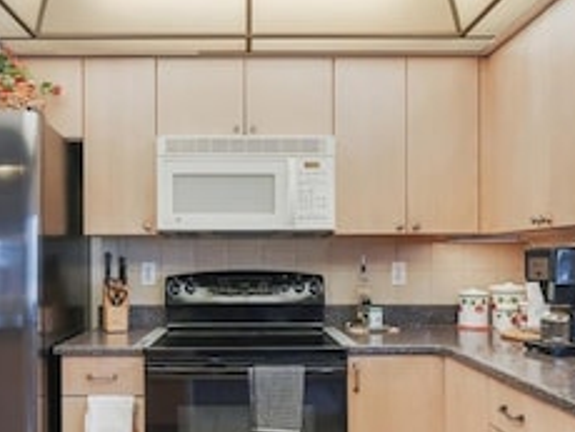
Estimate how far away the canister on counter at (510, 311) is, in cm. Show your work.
Edge pixels: (508, 282), (508, 333)
True span ≈ 22.7 cm
Apparent span = 333 − 282 = 51 px
Focal length ≈ 620 px
Distance = focal length × true span / apparent span = 620 × 22.7 / 51 = 276.0 cm
